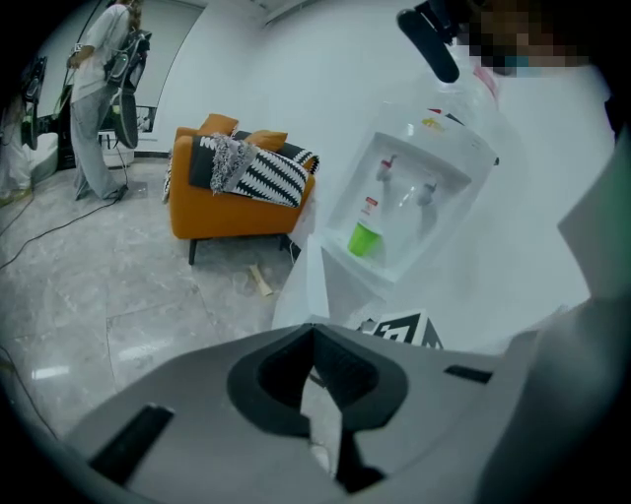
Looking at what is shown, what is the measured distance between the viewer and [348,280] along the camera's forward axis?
41.7 cm

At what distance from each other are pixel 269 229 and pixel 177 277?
52.6 centimetres

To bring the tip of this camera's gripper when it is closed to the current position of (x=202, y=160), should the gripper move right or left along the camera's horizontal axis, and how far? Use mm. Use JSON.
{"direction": "left", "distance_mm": 369}

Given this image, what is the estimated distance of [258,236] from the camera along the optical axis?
103.3 cm

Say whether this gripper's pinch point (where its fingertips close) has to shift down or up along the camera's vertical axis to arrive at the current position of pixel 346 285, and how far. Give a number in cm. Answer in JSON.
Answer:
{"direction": "down", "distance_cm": 4.6}

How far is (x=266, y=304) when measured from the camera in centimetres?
64.7

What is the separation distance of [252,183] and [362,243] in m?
0.469

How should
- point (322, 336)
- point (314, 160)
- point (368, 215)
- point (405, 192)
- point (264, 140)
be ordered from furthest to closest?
point (314, 160) > point (264, 140) > point (368, 215) > point (405, 192) > point (322, 336)

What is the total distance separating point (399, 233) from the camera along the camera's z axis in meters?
0.339

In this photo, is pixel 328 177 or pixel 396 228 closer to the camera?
pixel 396 228

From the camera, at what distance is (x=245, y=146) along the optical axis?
0.448m

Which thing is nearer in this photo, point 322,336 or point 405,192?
point 322,336

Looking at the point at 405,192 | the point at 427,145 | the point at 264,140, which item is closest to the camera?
the point at 427,145

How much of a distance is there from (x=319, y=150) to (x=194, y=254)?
87.4 cm

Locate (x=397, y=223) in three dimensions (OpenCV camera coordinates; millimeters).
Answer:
(207, -70, 338)

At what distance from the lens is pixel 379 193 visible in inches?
13.93

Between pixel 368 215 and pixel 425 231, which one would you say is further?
pixel 368 215

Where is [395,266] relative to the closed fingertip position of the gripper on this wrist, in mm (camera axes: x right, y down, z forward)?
(202, -17, 244)

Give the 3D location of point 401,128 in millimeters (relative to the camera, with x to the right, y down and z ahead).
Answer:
(201, -285, 253)

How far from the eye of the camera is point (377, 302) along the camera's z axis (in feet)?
1.233

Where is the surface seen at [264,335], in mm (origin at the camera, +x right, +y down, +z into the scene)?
(-30, 51, 81)

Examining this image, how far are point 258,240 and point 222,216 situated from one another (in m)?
0.443

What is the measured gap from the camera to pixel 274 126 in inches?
38.43

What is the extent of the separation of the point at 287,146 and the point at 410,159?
2.717 ft

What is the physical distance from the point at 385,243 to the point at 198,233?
0.700 m

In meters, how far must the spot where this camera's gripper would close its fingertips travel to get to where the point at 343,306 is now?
0.361

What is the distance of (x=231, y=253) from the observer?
2.594 ft
